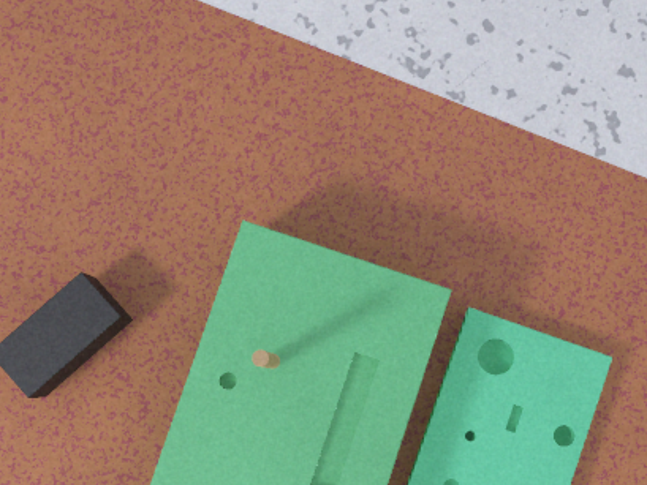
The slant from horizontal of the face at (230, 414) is 0°.
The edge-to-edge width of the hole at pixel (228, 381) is 7 millimetres.
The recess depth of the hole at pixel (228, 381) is 4 millimetres.
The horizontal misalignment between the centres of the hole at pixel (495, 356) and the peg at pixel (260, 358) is 98 millimetres.
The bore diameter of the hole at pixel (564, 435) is 10 millimetres.
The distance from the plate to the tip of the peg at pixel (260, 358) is 44 millimetres.
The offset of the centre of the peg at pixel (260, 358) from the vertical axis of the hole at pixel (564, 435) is 133 millimetres.
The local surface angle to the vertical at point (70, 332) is 90°.
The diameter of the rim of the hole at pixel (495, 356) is 17 millimetres.
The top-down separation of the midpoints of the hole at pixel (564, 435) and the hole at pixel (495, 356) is 47 millimetres.
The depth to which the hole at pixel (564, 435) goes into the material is 8 millimetres.
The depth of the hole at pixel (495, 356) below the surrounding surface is 8 millimetres.
